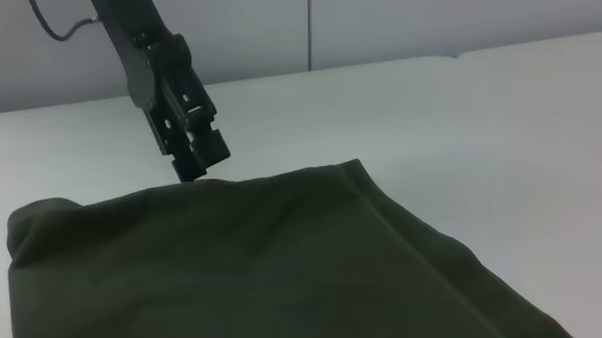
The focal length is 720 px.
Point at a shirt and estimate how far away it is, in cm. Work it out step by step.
Pixel: (257, 323)
Endpoints: (10, 300), (526, 300)
Size in the image = 526 - 10 = 516 px
Real size ≈ 28.2 cm
Distance = focal length * real size / size in the image = 720 * 28.2 / 516 = 39.3 cm
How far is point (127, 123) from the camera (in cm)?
68.0
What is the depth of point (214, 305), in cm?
38.9
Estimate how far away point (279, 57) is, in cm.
80.8
